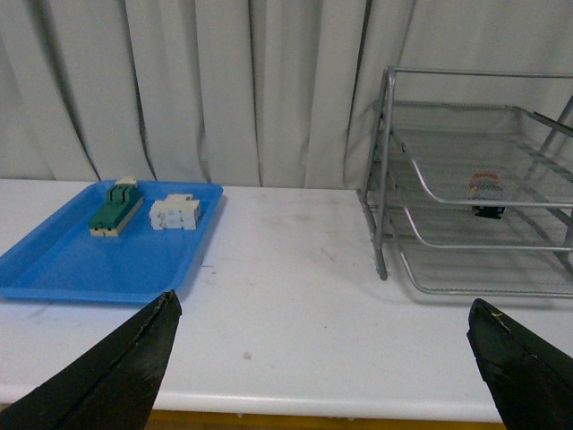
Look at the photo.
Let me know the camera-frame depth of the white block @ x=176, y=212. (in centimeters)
59.7 centimeters
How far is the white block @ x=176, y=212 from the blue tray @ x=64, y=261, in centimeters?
18.1 centimeters
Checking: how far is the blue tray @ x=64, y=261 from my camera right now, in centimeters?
53.5 centimeters
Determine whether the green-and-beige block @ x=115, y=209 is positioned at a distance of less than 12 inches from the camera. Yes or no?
no
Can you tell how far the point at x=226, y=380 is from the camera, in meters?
0.367 meters
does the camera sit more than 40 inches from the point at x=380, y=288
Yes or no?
no
